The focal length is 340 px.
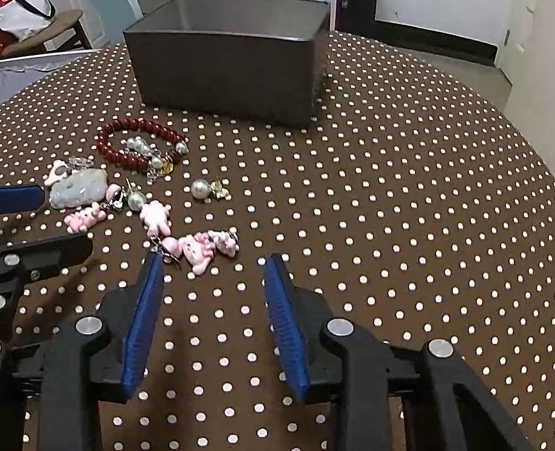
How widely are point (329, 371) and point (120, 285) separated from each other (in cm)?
12.4

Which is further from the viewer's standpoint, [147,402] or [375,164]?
[375,164]

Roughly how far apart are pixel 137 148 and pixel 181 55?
71 millimetres

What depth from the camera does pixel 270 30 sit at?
0.864 ft

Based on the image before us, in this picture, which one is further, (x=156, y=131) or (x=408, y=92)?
(x=408, y=92)

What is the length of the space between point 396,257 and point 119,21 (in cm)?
80.0

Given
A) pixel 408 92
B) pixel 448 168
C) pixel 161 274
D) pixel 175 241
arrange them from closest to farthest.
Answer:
pixel 161 274 → pixel 175 241 → pixel 448 168 → pixel 408 92

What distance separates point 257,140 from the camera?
22.5 cm

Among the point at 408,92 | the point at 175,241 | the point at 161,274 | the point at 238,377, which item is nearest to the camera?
the point at 161,274

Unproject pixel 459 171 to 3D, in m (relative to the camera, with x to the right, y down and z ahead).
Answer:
(0.126, -0.032, 0.211)

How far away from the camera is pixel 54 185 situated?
0.19m

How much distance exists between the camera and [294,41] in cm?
18.2

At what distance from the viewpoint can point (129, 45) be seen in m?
0.21

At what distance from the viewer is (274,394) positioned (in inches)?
5.20

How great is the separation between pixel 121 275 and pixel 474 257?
191 mm

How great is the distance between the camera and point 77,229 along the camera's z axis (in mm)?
172

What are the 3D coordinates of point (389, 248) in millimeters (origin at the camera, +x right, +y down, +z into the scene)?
(59, 13, 176)

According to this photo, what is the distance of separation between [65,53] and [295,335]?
997mm

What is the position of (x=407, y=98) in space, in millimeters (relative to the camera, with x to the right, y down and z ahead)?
(113, -101, 261)

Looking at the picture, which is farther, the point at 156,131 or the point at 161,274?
the point at 156,131

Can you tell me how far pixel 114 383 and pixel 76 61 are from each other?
386mm

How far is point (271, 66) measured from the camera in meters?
0.20

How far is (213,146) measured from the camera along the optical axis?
22.2 cm
